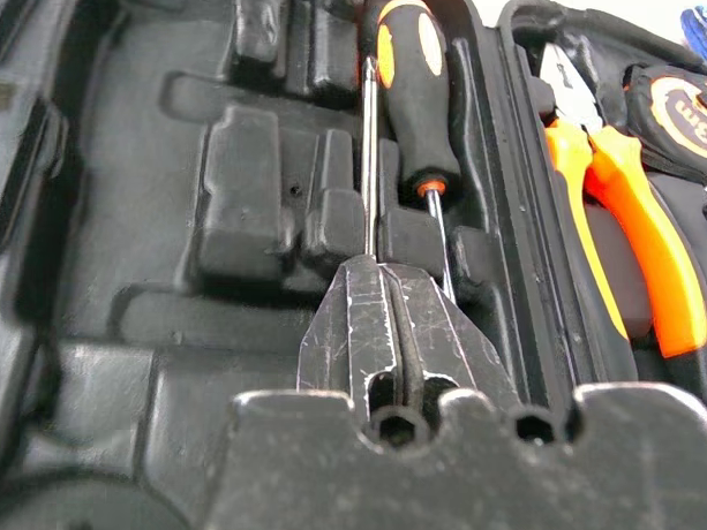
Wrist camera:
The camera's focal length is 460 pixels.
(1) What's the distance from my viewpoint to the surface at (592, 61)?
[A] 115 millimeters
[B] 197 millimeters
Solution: [B]
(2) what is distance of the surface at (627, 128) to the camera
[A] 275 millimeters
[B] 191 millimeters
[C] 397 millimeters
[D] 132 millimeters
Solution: [B]
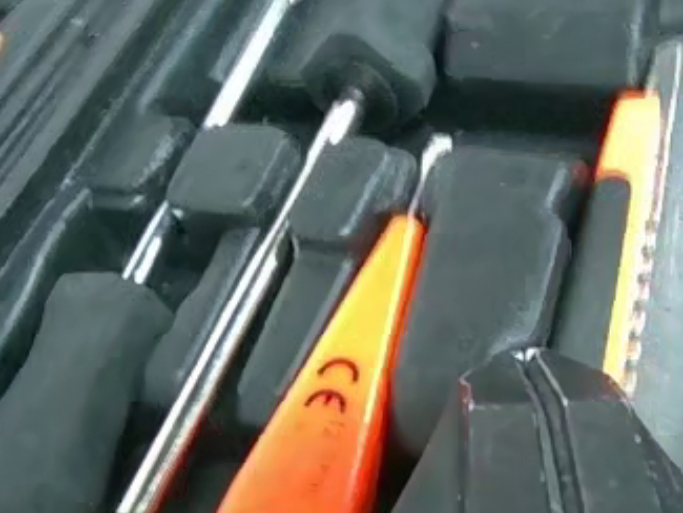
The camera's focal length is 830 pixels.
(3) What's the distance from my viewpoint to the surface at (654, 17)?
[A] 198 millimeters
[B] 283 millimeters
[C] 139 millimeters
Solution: [C]
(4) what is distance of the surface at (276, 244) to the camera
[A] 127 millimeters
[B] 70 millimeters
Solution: [A]
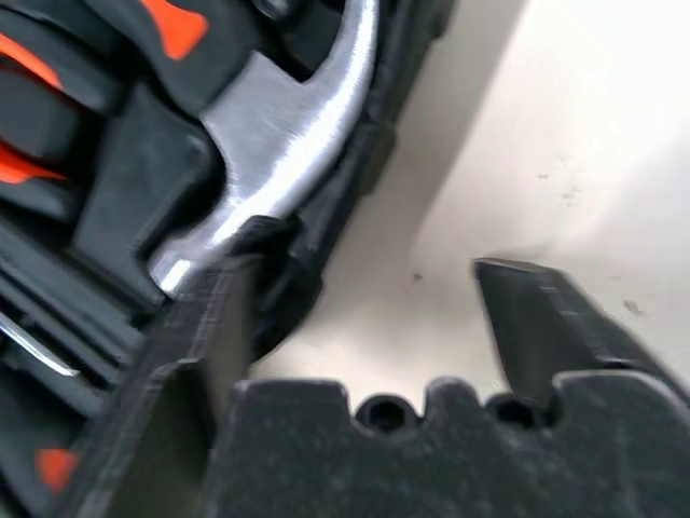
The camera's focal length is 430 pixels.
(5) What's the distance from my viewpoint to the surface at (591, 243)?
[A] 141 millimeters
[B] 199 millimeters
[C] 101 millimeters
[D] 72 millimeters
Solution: [C]
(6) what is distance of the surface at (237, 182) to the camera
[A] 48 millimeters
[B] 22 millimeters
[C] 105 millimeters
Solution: [C]
